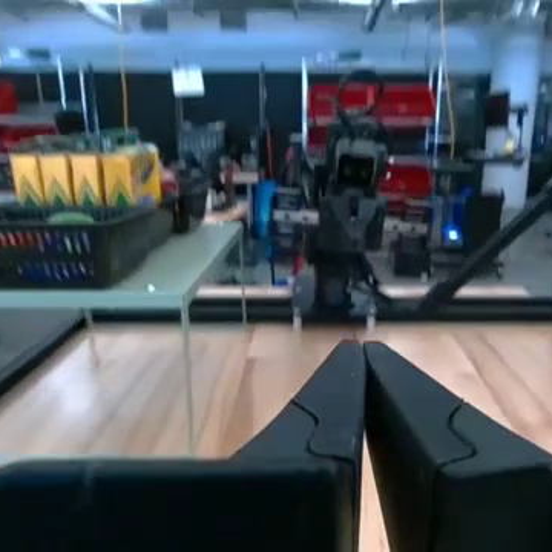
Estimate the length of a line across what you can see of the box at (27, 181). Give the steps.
True size: about 5.0 cm
Edge pixels: (22, 153), (33, 205)
Size in the image = sqrt((33 - 22)^2 + (205 - 153)^2) = 53 px
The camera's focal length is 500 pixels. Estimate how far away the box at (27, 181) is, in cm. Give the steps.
Distance from the camera = focal length * true size / size in the image = 500 * 5.0 / 53 = 47.2 cm
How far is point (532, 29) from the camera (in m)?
4.009
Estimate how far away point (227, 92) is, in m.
4.008
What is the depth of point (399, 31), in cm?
401.8
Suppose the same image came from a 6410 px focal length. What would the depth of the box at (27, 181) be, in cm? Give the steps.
Distance from the camera = focal length * true size / size in the image = 6410 * 5.0 / 53 = 604.7 cm
